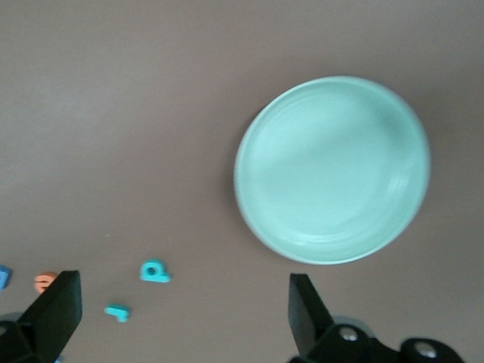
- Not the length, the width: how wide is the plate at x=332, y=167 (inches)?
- 7.9in
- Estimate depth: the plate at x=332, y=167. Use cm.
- 39.1cm
